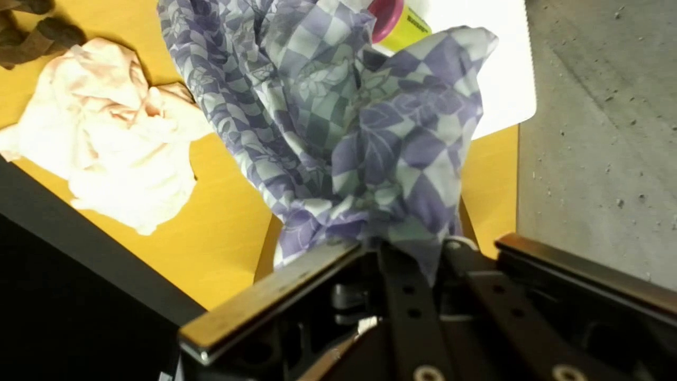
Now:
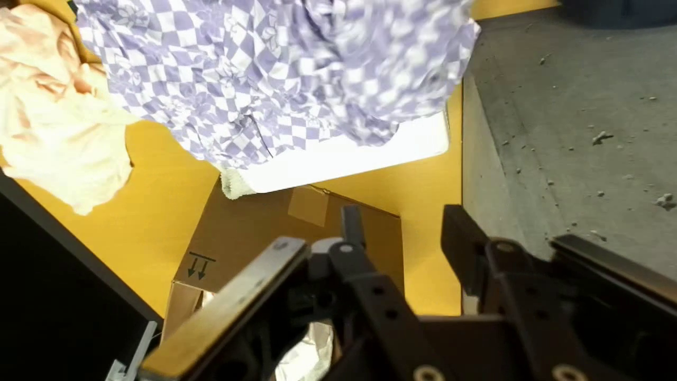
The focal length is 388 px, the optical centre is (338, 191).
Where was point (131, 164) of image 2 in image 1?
[195, 178]
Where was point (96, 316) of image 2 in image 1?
[136, 333]
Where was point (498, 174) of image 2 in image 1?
[604, 129]
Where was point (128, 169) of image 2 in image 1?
[192, 183]
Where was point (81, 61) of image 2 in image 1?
[149, 85]
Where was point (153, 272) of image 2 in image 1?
[215, 279]
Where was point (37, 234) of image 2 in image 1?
[66, 264]
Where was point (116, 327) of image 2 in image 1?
[156, 341]
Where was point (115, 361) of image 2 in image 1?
[162, 373]
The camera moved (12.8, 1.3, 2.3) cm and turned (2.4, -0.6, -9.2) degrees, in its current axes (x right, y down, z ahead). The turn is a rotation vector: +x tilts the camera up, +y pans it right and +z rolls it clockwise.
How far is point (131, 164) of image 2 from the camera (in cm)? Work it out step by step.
In image 1: (195, 178)
Lens distortion: small
Corrected for the turn = (195, 178) rotated by (-2.4, 0.6, 9.2) degrees = (202, 172)
Parallax in x = 202 − 131 = 71 px
Pixels from centre = 202 − 338 = -136 px
Depth = (focal length × move right − pixels from centre × move ahead) / parallax = (388 × 12.8 − (-136) × 2.3) / 71 = (4966.4 − (-312.8)) / 71 = 5279.2 / 71 = 74.4 cm
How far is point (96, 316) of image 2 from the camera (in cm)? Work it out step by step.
In image 1: (136, 333)
Lens distortion: small
Corrected for the turn = (136, 333) rotated by (-2.4, 0.6, 9.2) degrees = (117, 316)
Parallax in x = 117 − 96 = 21 px
Pixels from centre = 117 − 338 = -221 px
Depth = (focal length × move right − pixels from centre × move ahead) / parallax = (388 × 12.8 − (-221) × 2.3) / 21 = (4966.4 − (-508.3)) / 21 = 5474.7 / 21 = 260.7 cm
